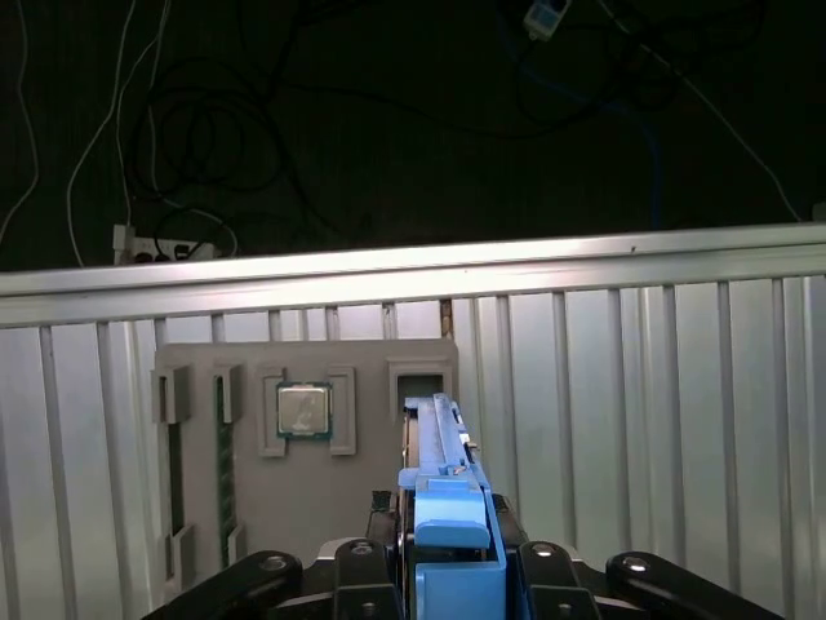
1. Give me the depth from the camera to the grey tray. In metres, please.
0.352 m
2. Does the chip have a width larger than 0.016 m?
yep
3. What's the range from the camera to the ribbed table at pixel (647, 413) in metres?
0.364 m
